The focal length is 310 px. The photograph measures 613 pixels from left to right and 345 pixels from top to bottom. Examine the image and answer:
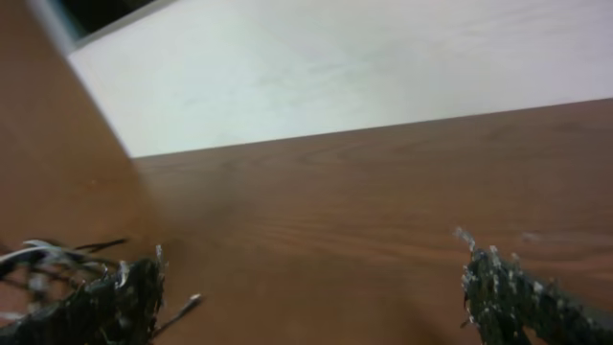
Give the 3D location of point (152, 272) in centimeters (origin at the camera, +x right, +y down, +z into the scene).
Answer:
(-4.4, 3.0, 9.1)

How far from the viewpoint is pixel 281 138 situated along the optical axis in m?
0.748

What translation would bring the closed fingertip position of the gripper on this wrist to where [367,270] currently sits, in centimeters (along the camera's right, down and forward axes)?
(6.7, 7.0, 23.1)

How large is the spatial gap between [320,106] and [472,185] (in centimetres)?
36.1

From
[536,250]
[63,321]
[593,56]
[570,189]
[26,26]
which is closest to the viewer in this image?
[63,321]

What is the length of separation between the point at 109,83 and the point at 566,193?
1.046 metres

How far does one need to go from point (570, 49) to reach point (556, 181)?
240mm

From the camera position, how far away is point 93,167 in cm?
95.0

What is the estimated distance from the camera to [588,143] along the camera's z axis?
1.273 feet

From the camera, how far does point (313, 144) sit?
650mm

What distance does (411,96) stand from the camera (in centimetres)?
57.6

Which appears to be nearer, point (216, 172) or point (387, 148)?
point (387, 148)

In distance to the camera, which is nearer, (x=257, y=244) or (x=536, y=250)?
(x=536, y=250)

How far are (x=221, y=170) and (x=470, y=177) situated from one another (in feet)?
1.602

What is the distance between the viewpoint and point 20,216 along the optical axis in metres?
0.795

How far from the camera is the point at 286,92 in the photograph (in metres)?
0.676

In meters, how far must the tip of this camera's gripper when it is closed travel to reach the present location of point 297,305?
0.243

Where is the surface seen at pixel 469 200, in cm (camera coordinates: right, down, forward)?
(19.7, 3.5, 36.6)

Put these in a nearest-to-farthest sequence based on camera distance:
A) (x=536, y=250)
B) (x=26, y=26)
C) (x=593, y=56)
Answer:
(x=536, y=250) → (x=593, y=56) → (x=26, y=26)

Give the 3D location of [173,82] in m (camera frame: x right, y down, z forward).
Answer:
(-0.331, -0.226, 0.791)

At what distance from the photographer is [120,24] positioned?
759 mm

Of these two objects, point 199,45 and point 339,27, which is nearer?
point 339,27

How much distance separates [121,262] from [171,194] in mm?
194

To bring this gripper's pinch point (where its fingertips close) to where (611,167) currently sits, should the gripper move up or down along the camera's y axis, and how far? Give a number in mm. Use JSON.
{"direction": "up", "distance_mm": 39}

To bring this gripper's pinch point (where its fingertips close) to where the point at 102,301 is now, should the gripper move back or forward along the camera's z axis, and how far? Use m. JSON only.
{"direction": "back", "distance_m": 0.027}

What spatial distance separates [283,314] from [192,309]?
0.117m

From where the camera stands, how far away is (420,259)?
0.317 metres
